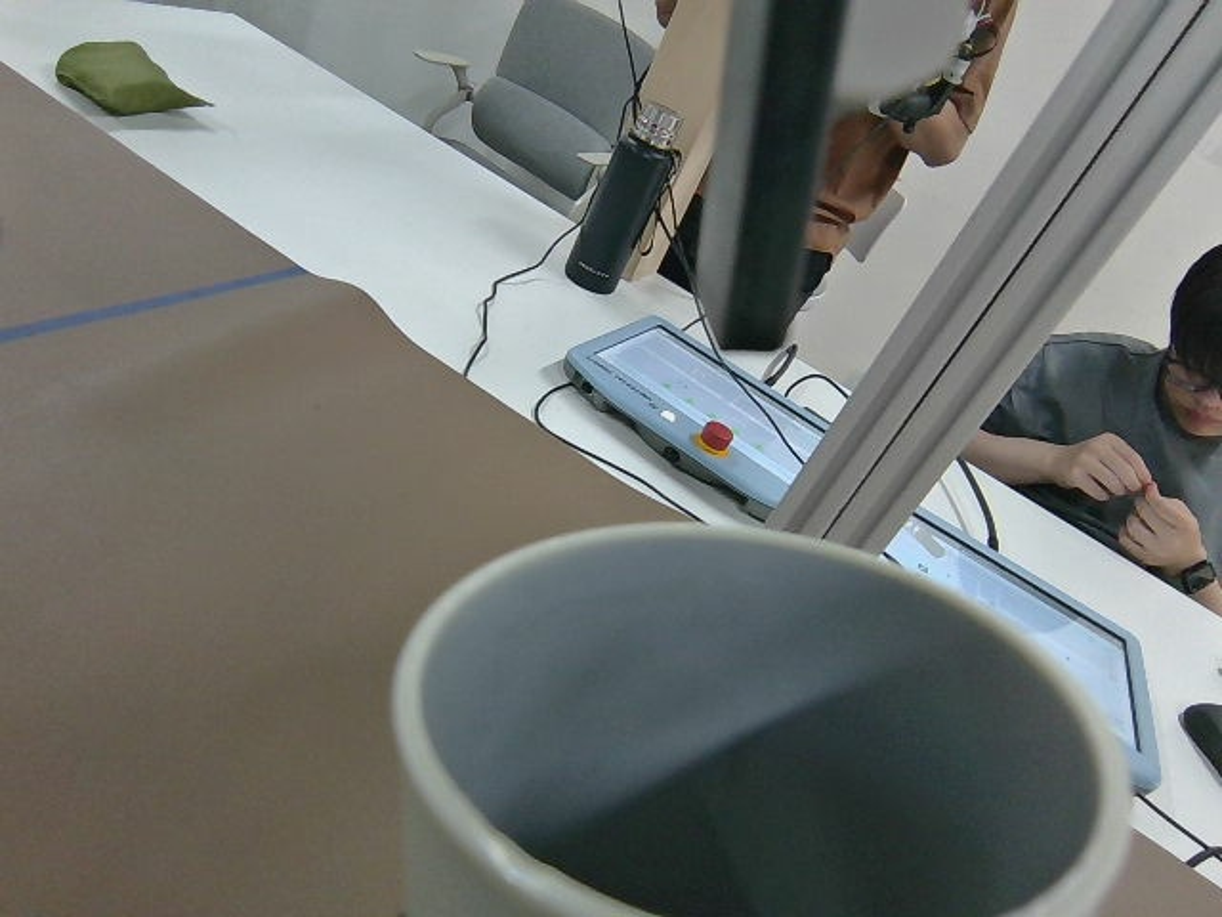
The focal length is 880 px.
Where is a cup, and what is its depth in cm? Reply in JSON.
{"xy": [673, 717], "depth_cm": 15.6}
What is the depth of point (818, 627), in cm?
14.9
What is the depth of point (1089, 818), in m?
0.103
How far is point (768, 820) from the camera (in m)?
0.158
